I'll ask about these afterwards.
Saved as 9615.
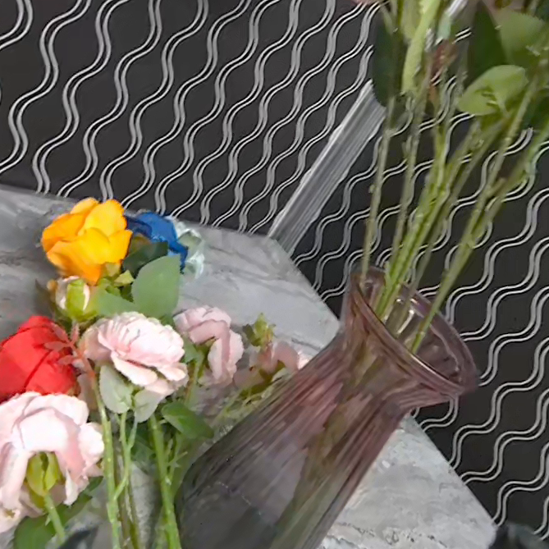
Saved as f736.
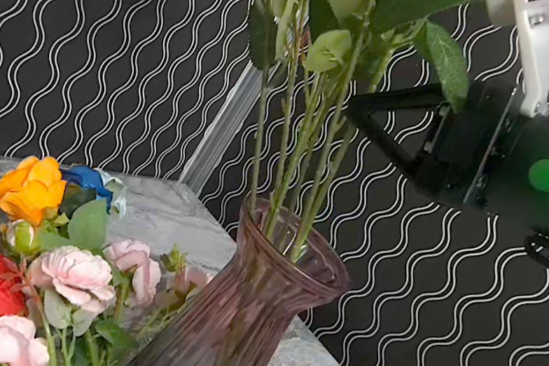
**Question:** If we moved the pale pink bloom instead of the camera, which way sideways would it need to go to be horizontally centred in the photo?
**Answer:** right

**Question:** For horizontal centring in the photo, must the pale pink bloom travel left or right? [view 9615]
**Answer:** right

